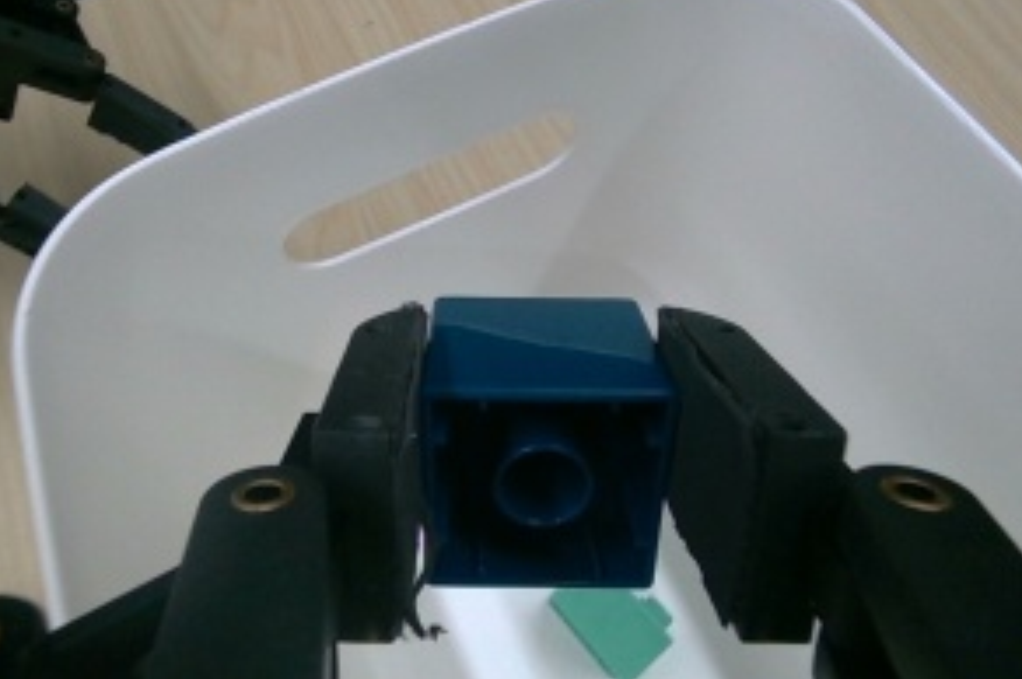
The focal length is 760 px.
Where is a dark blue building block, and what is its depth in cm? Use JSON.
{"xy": [544, 390], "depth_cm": 9.3}
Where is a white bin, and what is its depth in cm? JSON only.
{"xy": [778, 190], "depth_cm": 20.0}
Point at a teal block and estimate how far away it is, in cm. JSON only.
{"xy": [617, 621], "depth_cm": 21.1}
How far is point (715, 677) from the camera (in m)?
0.234
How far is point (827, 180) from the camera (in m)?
0.183
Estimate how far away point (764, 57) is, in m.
0.177
